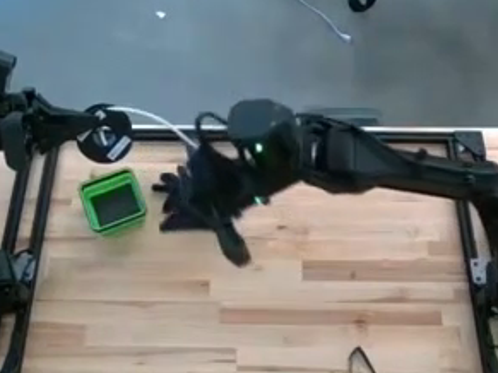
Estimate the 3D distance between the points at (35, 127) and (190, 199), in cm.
20.5
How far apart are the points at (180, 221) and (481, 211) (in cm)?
38.0
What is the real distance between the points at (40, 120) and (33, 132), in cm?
1.6
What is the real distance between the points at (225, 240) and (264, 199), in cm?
8.1
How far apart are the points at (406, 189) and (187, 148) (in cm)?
28.3
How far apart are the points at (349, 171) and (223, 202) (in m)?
0.150
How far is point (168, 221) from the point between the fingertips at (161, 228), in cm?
1.6
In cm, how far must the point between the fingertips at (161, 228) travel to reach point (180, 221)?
3.4
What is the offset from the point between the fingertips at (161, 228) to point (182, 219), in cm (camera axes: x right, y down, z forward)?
2.9, -1.1, -1.9
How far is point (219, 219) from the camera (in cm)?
68.6
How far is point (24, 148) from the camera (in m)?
0.550
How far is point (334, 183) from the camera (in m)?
0.637
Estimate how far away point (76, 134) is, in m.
0.638
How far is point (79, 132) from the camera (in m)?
0.639
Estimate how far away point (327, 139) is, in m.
0.651
